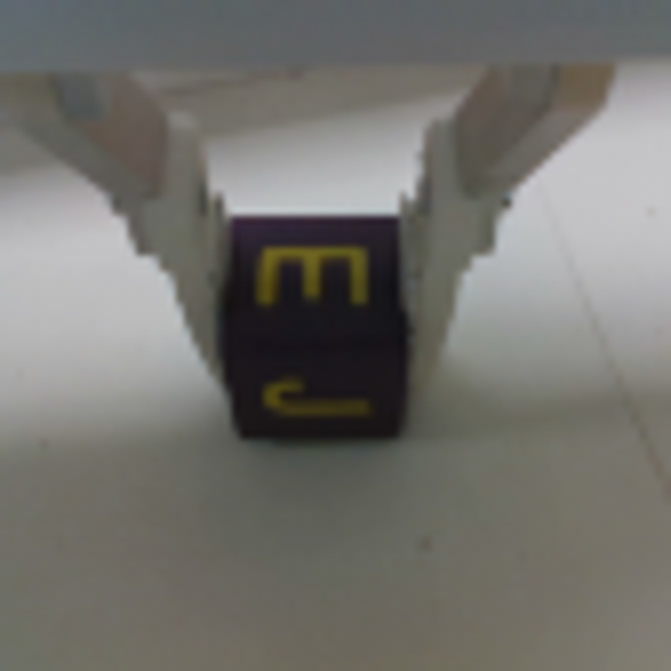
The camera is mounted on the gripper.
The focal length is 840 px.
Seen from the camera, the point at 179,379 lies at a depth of 0.188 metres.
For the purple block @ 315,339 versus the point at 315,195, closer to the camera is the purple block @ 315,339.
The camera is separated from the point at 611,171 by 0.217 metres.
